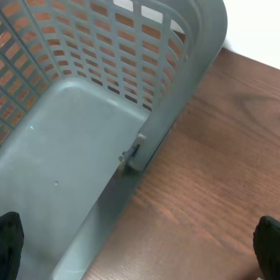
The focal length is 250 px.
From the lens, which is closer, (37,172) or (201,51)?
(201,51)

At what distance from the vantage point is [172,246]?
39.5 centimetres

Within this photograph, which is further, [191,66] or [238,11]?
[238,11]

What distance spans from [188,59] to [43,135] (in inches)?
13.01

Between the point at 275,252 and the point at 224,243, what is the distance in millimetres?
345

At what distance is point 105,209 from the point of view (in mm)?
153

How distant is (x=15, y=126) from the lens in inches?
16.94

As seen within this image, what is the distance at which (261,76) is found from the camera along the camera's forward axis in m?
0.489

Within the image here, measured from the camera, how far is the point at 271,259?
0.275ft

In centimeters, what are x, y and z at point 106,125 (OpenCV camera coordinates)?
(-5.8, -2.5, 43.8)

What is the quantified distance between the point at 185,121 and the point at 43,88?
0.262 metres

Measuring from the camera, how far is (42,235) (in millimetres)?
385

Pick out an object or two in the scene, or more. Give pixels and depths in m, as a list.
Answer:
- grey basket [186,71]: 0.178 m

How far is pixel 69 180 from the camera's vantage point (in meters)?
0.411

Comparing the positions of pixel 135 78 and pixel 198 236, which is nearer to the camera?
pixel 135 78

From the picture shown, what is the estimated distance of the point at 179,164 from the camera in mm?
439

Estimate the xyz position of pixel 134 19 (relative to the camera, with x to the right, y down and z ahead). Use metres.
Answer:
(-0.006, -0.130, 0.270)
